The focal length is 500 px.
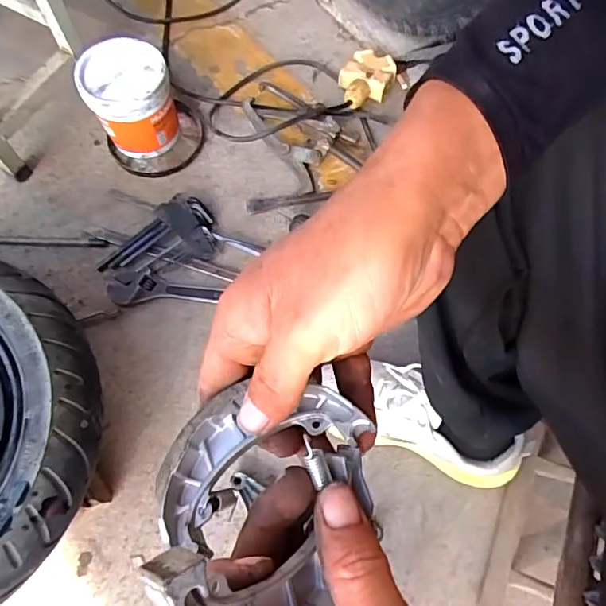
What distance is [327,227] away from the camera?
0.612ft

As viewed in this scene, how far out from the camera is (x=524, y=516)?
60.6cm

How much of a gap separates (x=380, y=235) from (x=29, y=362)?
1.388 ft

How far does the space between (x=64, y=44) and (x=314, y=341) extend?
2.335ft

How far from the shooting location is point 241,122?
31.35 inches

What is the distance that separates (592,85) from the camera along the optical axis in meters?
0.222

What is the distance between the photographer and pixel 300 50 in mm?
866

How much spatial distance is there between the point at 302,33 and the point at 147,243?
18.97 inches

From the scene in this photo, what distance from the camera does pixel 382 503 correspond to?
611mm

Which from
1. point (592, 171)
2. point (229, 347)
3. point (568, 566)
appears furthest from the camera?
point (568, 566)

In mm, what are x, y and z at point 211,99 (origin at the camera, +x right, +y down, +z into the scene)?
(-145, -325, 797)

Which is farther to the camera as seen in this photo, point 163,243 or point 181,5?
point 181,5

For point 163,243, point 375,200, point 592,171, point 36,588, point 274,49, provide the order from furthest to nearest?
point 274,49 > point 163,243 > point 36,588 > point 592,171 > point 375,200

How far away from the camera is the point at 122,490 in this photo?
611 millimetres

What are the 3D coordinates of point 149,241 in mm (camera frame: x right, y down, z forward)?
(-216, -87, 707)

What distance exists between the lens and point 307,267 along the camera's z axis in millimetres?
184

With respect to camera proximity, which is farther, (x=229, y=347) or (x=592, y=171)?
(x=592, y=171)

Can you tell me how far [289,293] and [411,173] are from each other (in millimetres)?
62

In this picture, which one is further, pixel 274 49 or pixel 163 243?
pixel 274 49

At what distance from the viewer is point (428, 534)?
60.0cm

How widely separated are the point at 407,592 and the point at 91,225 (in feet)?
2.091

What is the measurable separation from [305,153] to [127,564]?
59.9cm

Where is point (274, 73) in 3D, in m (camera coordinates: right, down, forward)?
(-0.047, -0.382, 0.832)
